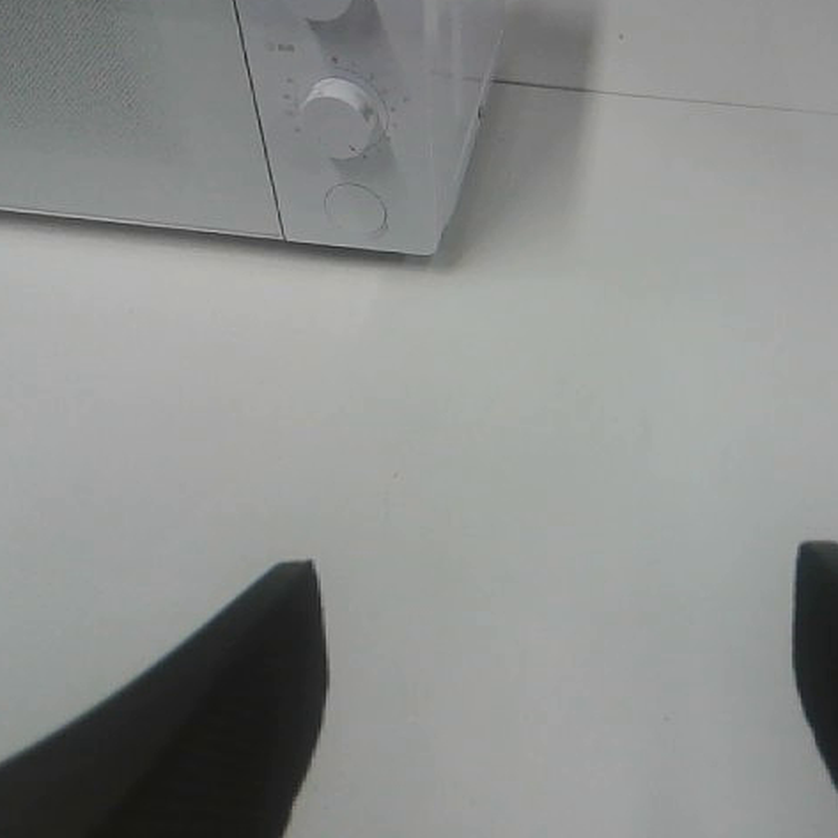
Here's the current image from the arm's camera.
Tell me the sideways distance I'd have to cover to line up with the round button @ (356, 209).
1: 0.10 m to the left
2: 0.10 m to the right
1
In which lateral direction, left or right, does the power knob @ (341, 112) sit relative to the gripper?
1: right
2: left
2
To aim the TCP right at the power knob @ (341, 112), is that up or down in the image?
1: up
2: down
1
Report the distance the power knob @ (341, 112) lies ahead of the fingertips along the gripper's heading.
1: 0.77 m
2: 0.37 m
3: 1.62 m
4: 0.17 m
2
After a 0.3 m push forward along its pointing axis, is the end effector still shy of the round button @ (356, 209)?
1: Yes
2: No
1
